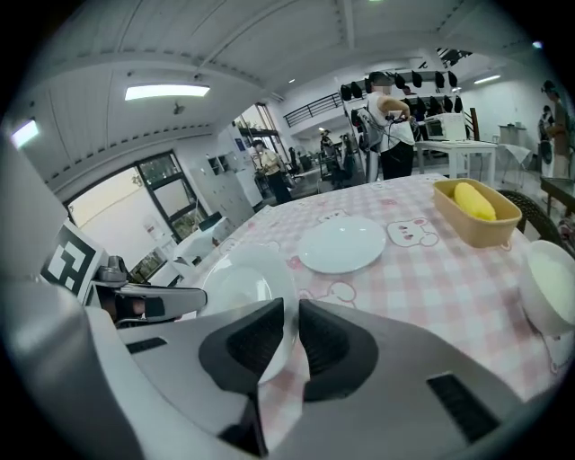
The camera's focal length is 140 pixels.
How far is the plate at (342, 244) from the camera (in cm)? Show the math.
Physical size ≈ 15.6 cm
Edges: (299, 252), (386, 238)
Size in pixels = √((386 - 299)² + (252 - 238)²) = 88 px
Depth = focal length · physical size / size in pixels = 140 · 15.6 / 88 = 24.8 cm
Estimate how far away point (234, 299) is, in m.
0.14
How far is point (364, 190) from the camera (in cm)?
40.3
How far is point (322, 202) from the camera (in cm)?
45.1
